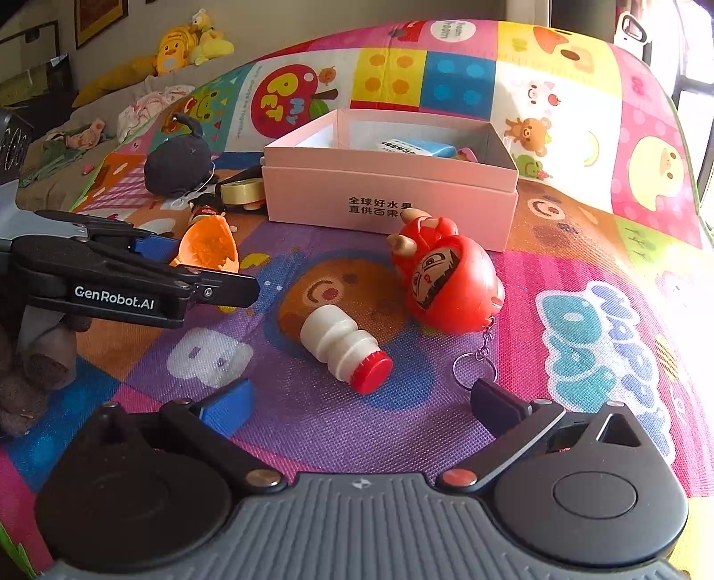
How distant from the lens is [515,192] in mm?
213

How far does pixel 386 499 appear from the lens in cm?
5.0

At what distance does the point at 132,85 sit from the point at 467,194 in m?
1.850

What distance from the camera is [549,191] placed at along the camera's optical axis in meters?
0.352

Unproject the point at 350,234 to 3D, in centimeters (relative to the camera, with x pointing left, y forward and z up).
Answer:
(0.8, 26.3, 5.3)

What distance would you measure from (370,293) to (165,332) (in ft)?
0.440

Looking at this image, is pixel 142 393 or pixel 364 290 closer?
pixel 142 393

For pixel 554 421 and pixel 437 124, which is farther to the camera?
pixel 437 124

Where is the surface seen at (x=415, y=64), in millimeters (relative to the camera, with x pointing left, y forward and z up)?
(-78, 382, 335)

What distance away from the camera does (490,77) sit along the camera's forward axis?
36.0 centimetres

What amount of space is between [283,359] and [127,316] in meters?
0.084

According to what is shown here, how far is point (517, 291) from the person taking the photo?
0.210 meters

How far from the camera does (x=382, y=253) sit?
243mm

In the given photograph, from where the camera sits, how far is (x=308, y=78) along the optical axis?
16.65 inches

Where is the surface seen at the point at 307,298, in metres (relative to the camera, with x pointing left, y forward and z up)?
(0.033, 0.207, 0.002)

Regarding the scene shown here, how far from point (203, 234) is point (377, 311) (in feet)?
0.400

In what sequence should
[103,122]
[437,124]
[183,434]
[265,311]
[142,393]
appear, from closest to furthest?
[183,434]
[142,393]
[265,311]
[437,124]
[103,122]

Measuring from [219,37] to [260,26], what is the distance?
20.9cm

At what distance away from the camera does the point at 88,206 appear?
38.4 centimetres

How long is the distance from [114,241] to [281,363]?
150 millimetres

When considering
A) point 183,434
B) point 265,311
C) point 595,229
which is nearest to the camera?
point 183,434

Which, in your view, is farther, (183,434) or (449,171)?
(449,171)

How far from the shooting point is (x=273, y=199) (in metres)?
0.264
